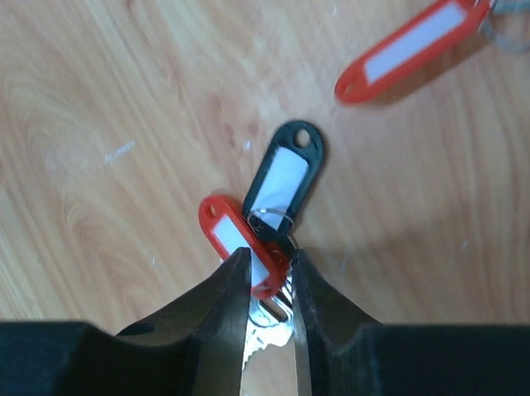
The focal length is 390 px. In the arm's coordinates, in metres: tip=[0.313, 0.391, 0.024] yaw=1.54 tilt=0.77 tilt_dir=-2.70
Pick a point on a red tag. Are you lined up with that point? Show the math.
Red tag: pixel (227, 236)
Where the gripper would land if it went straight down: (270, 258)
Gap right in the picture ≈ -0.019 m
Gap up in the picture ≈ 0.006 m
Picture right, in the arm's axes = (cos(yaw), sin(yaw)) = (cos(1.54), sin(1.54)) = (0.031, 1.000)
Picture up, in the arm's axes = (-sin(yaw), cos(yaw)) = (-1.000, 0.031)
Move = gap right × picture right + gap up × picture up = -0.019 × (0.031, 1.000) + 0.006 × (-1.000, 0.031) = (-0.007, -0.019) m
New position = tip + move = (0.313, 0.391) + (-0.007, -0.019) = (0.306, 0.372) m
Distance to move = √((-0.007)² + (-0.019)²) = 0.02025 m
Lined up (within 0.02 m)? 0.02025 ≥ 0.02, so no
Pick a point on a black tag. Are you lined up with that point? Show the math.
Black tag: pixel (283, 174)
Where the gripper would land if it went straight down: (270, 258)
Gap right in the picture ≈ 0.004 m
Gap up in the picture ≈ 0.032 m
Picture right, in the arm's axes = (cos(yaw), sin(yaw)) = (cos(1.54), sin(1.54)) = (0.031, 1.000)
Picture up, in the arm's axes = (-sin(yaw), cos(yaw)) = (-1.000, 0.031)
Move = gap right × picture right + gap up × picture up = 0.004 × (0.031, 1.000) + 0.032 × (-1.000, 0.031) = (-0.032, 0.005) m
New position = tip + move = (0.313, 0.391) + (-0.032, 0.005) = (0.281, 0.396) m
Distance to move = √((-0.032)² + 0.005²) = 0.032 m
Lined up (within 0.02 m)? 0.032 ≥ 0.02, so no
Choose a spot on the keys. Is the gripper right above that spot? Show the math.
Keys: pixel (267, 319)
Where the gripper would land if it went straight down: (270, 258)
Gap right in the picture ≈ -0.004 m
Gap up in the picture ≈ -0.029 m
Picture right, in the arm's axes = (cos(yaw), sin(yaw)) = (cos(1.54), sin(1.54)) = (0.031, 1.000)
Picture up, in the arm's axes = (-sin(yaw), cos(yaw)) = (-1.000, 0.031)
Move = gap right × picture right + gap up × picture up = -0.004 × (0.031, 1.000) + (-0.029) × (-1.000, 0.031) = (0.029, -0.005) m
New position = tip + move = (0.313, 0.391) + (0.029, -0.005) = (0.342, 0.386) m
Distance to move = √(0.029² + (-0.005)²) = 0.029 m
Lined up (within 0.02 m)? 0.029 ≥ 0.02, so no
